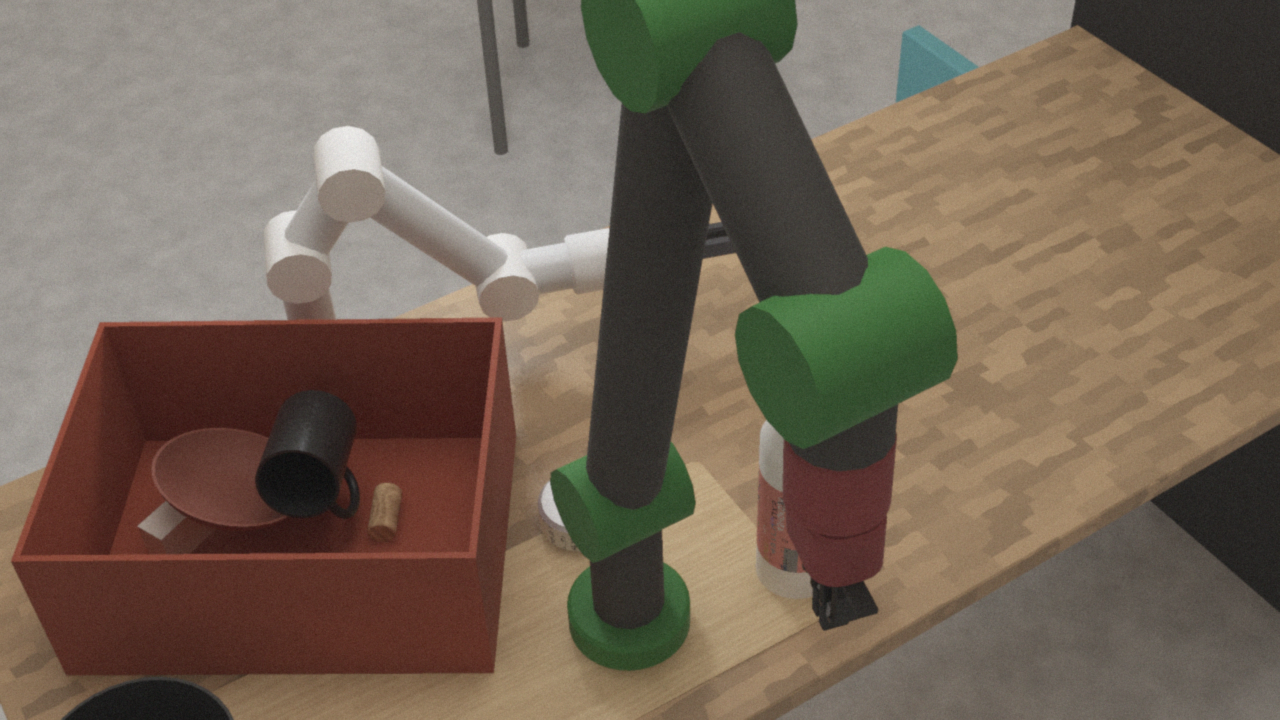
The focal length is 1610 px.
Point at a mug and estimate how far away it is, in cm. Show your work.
Location: (304, 475)
Opposite edges: (307, 390), (307, 517)
Span in the image = 517 - 390 = 127 px
Physical span ≈ 12.4 cm
Distance from the camera = focal length · physical span / span in the image = 1610 · 12.4 / 127 = 157.2 cm
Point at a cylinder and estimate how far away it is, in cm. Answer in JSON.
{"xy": [384, 512], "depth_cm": 158.7}
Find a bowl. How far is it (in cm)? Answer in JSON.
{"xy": [214, 478], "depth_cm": 159.1}
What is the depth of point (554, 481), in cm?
138.7
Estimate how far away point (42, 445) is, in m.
2.667
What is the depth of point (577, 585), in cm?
151.0
